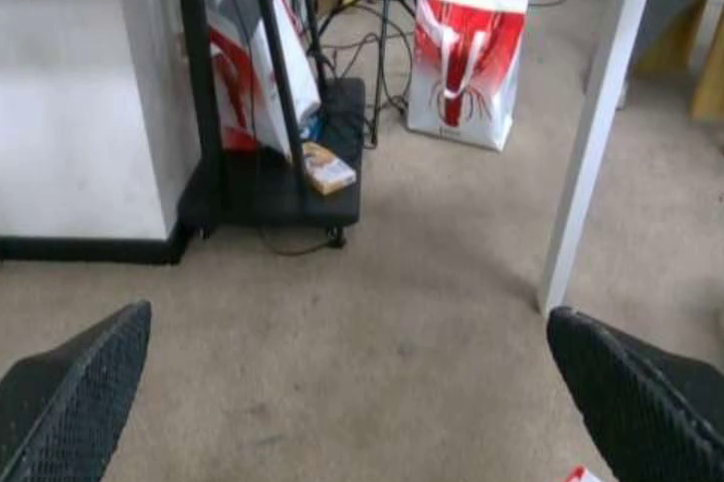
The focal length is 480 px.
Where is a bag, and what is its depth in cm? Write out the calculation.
Pixel: (468, 34)
Edges: (414, 60), (516, 73)
Span in the image = √((516 - 414)² + (73 - 60)²) = 103 px
Real span ≈ 27.7 cm
Distance = focal length × real span / span in the image = 480 × 27.7 / 103 = 129.1 cm
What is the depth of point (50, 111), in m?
0.941
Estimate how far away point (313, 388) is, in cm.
83.5
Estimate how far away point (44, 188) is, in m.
1.024
